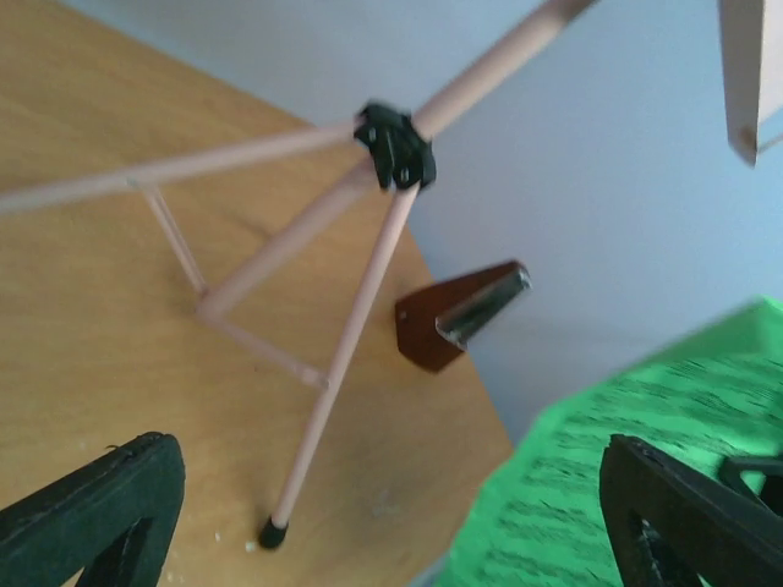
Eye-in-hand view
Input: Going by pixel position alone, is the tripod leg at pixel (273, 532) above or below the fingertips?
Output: Below
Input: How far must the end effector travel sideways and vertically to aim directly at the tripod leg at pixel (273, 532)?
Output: Left by 9.4 cm and down by 26.4 cm
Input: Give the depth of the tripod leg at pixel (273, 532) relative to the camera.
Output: 37.5 cm
